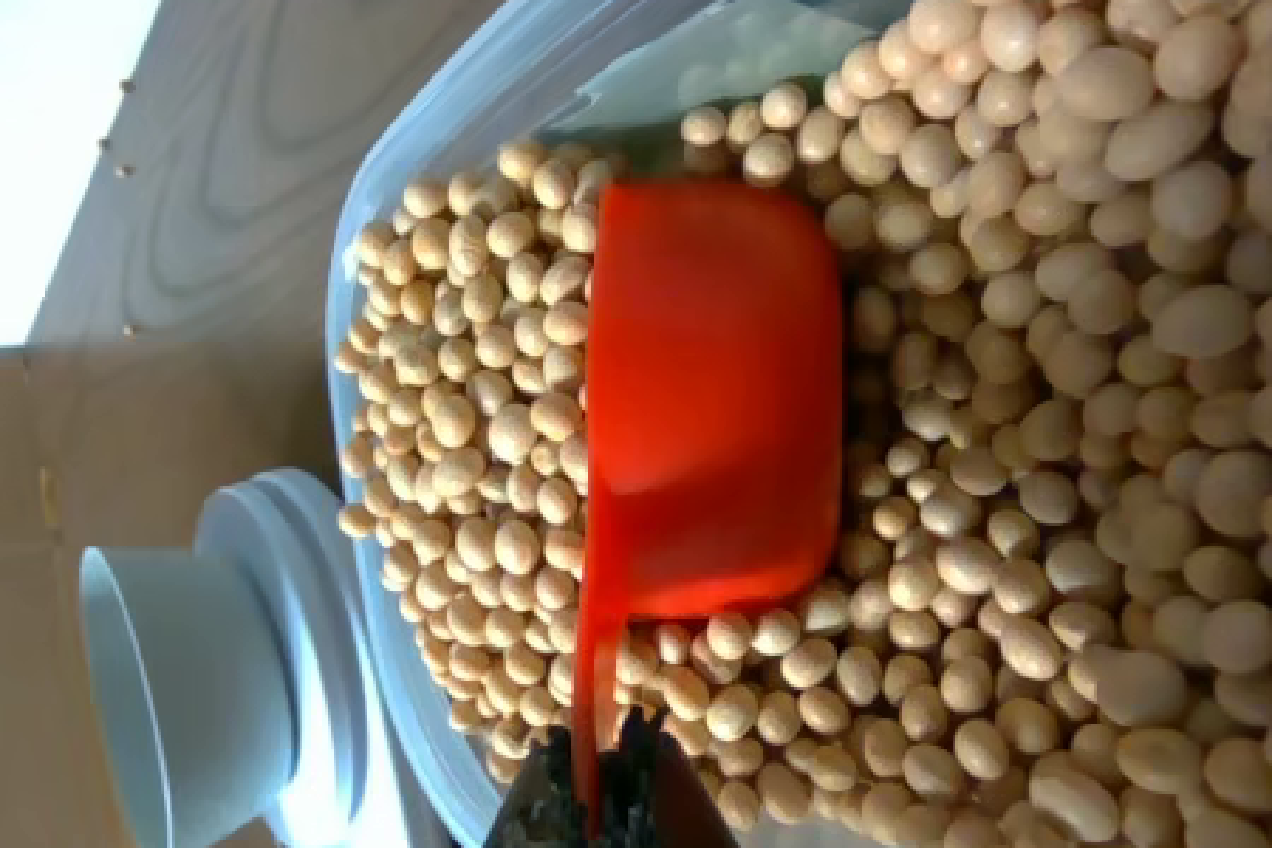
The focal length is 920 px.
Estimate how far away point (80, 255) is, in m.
0.677
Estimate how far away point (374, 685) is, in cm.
30.3
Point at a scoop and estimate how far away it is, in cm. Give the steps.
Position in the image: (716, 405)
Edges: (589, 505), (838, 516)
Span in pixels = √((838 − 589)² + (516 − 505)²) = 249 px
Actual span ≈ 2.9 cm
Depth = focal length × actual span / span in pixels = 920 × 2.9 / 249 = 10.7 cm
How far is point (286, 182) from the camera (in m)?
0.352
